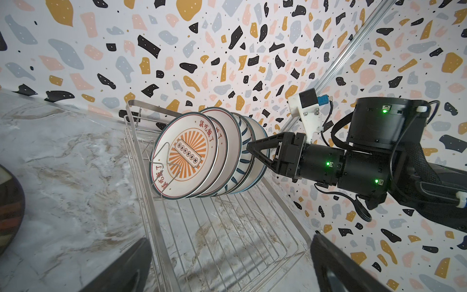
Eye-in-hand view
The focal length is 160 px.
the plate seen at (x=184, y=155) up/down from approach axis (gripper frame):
8 cm down
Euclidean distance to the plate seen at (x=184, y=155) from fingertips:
28 cm
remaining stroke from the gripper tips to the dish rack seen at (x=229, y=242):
18 cm
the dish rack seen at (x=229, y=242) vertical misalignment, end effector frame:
25 cm down
